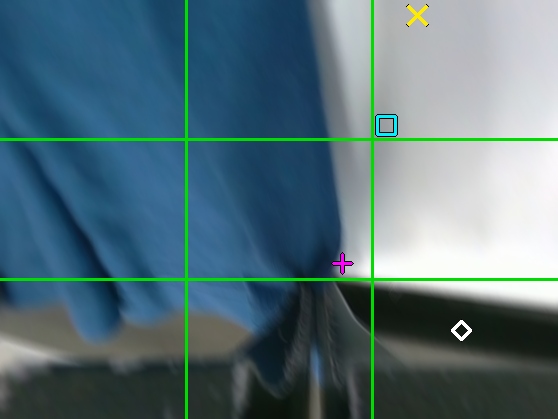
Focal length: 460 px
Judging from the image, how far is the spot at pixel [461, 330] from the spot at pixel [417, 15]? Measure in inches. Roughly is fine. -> Approx. 5 in.
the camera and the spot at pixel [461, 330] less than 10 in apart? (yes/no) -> Yes.
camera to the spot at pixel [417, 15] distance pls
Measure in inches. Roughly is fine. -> Approx. 4 in.
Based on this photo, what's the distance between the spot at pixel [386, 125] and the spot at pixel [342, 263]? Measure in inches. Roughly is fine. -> Approx. 3 in.
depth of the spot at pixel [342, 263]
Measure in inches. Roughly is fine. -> Approx. 7 in.
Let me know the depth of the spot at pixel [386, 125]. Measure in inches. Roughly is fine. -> Approx. 5 in.
